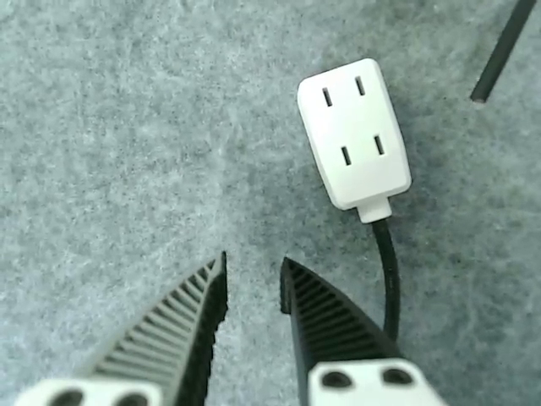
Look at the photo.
The white two-socket outlet @ <355, 134> sits 123 mm from the camera.
From the viewpoint of this photo, the surface at <288, 162> is 141 mm away.
The distance separating the white two-socket outlet @ <355, 134> and the surface at <410, 227> is roughly 42 mm.
The distance between the lens and the surface at <167, 283> is 144 mm.
Seen from the camera, the surface at <391, 27> lies at a depth of 139 mm.
By my estimate, the surface at <472, 25> is 137 mm from the camera.
Seen from the camera, the surface at <410, 227> lies at a depth of 139 mm.
From the viewpoint of this photo, the surface at <144, 151> is 145 mm away.
